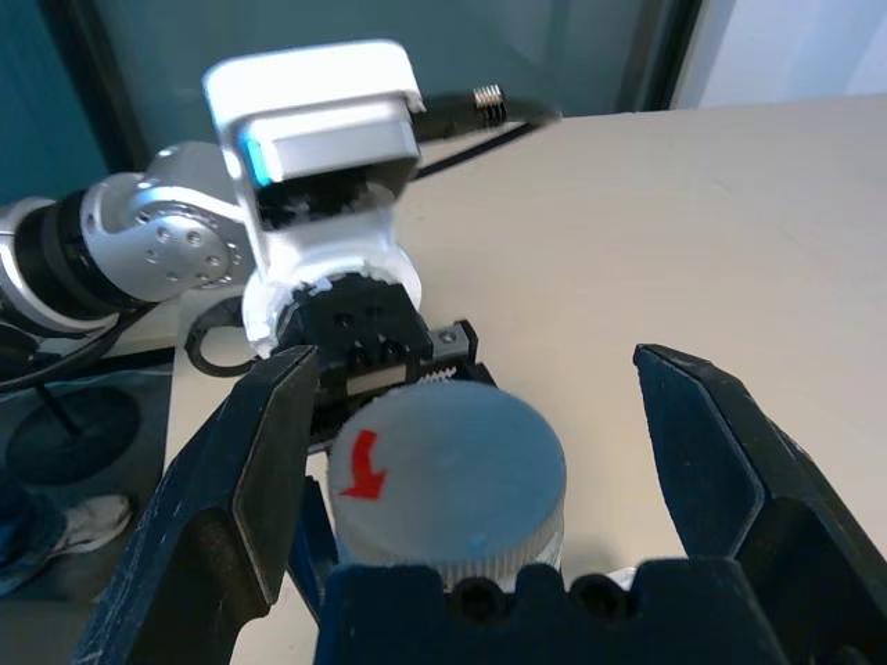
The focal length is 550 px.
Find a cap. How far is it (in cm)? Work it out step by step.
Location: (451, 478)
Edge pixels: (329, 482), (566, 482)
Size in the image = 566 − 329 = 237 px
Actual size ≈ 5.3 cm
Depth = focal length × actual size / size in the image = 550 × 5.3 / 237 = 12.3 cm
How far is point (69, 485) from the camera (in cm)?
136.2
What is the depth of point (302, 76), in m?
0.136
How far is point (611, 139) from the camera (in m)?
0.781
